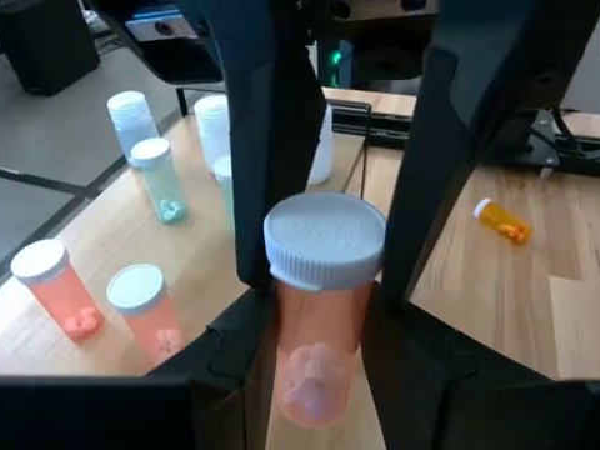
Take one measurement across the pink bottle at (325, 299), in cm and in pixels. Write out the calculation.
True size ≈ 6.0 cm
Edge pixels: (325, 193), (325, 425)
Size in the image = 425 - 193 = 232 px
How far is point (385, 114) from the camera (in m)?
0.67
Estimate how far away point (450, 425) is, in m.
0.06
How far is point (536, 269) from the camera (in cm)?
43.8
